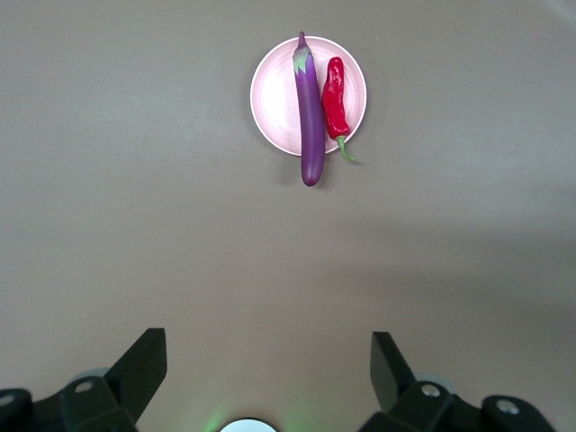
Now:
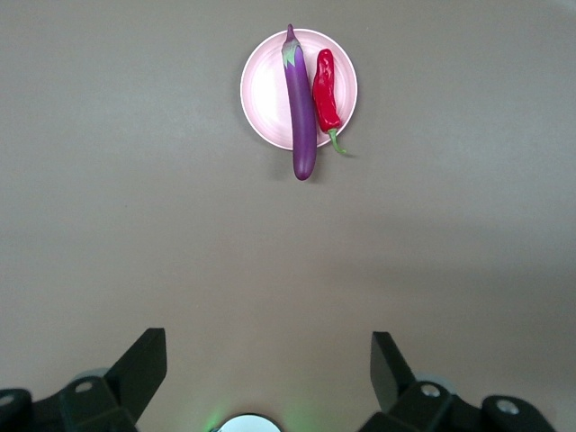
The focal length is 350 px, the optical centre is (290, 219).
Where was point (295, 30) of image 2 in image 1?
[307, 37]
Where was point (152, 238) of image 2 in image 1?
[157, 240]
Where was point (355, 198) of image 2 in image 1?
[360, 205]
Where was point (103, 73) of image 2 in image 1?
[114, 74]
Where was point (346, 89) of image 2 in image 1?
[355, 97]
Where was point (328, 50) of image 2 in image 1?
[338, 58]
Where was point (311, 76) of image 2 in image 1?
[321, 84]
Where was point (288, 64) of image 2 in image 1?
[299, 71]
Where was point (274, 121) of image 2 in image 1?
[283, 126]
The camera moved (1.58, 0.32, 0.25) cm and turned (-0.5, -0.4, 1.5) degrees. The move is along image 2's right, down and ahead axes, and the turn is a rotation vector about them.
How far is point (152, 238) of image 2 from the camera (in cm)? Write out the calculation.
Match in image 1: (157, 240)
Lens distortion: small
Corrected for the turn = (157, 240) rotated by (0.5, 0.4, -1.5) degrees = (160, 240)
Disparity in x = 160 - 152 = 8 px, too small to triangulate
Estimated depth ≈ 66.3 cm
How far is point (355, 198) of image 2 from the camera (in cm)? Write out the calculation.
Match in image 1: (360, 205)
Lens distortion: small
Corrected for the turn = (360, 205) rotated by (0.5, 0.4, -1.5) degrees = (362, 200)
Disparity in x = 362 - 355 = 7 px, too small to triangulate
Estimated depth ≈ 64.3 cm
